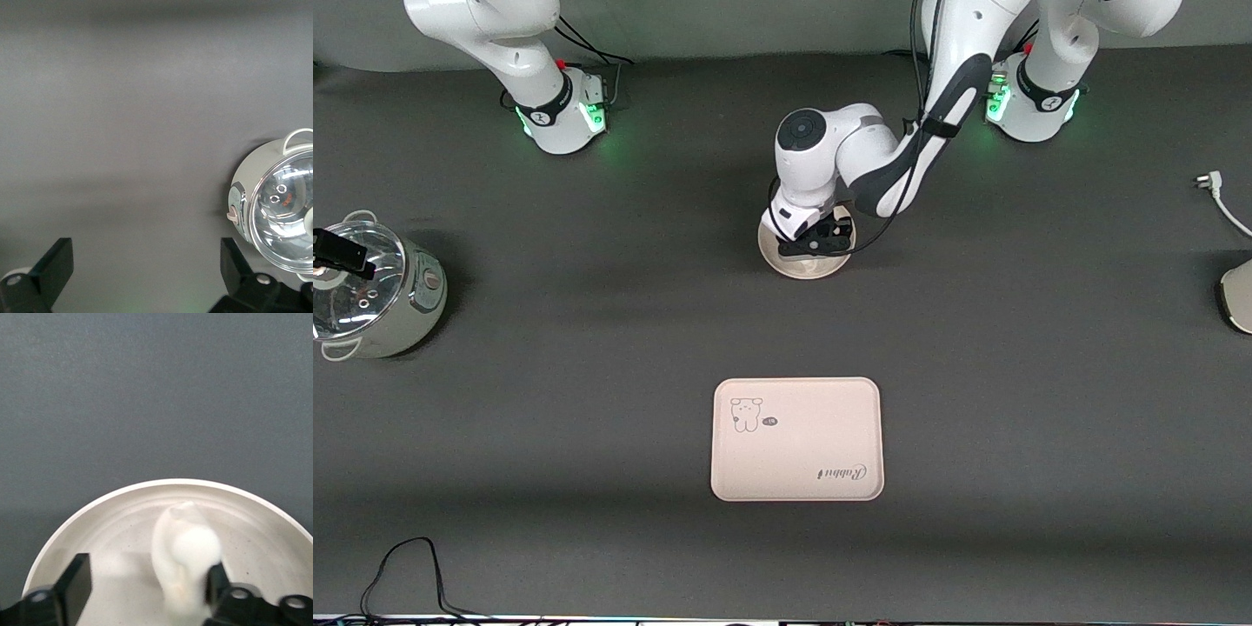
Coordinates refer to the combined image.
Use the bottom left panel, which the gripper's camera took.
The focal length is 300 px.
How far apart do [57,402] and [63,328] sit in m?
0.05

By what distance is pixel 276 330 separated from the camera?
0.585 ft

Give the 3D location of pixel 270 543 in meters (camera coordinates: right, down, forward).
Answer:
(0.069, 0.045, 0.178)

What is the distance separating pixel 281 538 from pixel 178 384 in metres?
0.11

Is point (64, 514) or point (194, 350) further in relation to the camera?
point (64, 514)

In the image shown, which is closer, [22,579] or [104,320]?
[104,320]

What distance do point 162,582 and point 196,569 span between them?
2.4 centimetres

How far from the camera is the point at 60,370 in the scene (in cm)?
19.5

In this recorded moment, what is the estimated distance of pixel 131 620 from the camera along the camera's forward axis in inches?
7.89

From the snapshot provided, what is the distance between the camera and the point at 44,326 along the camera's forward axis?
193 mm

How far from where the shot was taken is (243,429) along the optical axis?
18.7 cm

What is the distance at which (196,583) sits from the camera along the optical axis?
0.14 meters

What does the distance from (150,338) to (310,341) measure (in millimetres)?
98

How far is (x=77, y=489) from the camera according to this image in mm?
204

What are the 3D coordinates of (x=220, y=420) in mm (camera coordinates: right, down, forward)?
(41, -31, 188)

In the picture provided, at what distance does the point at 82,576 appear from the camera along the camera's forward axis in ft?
0.47

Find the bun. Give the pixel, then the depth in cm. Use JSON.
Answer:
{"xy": [183, 568], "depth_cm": 14.7}
